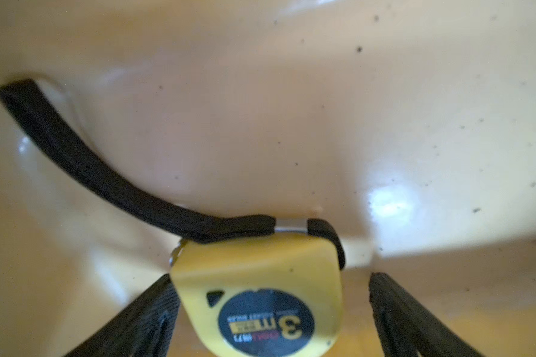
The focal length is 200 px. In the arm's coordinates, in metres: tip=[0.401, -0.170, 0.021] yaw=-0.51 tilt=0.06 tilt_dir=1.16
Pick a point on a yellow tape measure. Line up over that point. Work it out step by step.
Yellow tape measure: at (260, 297)
Where the gripper would land: (269, 288)
Offset right in the image ≈ -0.003 m
Offset up in the image ≈ 0.016 m, after correcting for the viewing angle (in raw pixels, the point is below the landing spot)
Image right, in the arm's axes = (cos(yaw), sin(yaw)) = (cos(-0.51), sin(-0.51)) = (0.873, -0.488)
Image up, in the arm's axes = (-sin(yaw), cos(yaw)) = (0.488, 0.873)
Move = offset right × image right + offset up × image up = -0.003 × (0.873, -0.488) + 0.016 × (0.488, 0.873) = (0.005, 0.015) m
Target = tip + move = (0.401, -0.170) + (0.005, 0.015) = (0.406, -0.155) m
Length of the move = √(0.005² + 0.015²) = 0.016 m
Lined up before the move (within 0.02 m)? 0.016 < 0.02, so yes
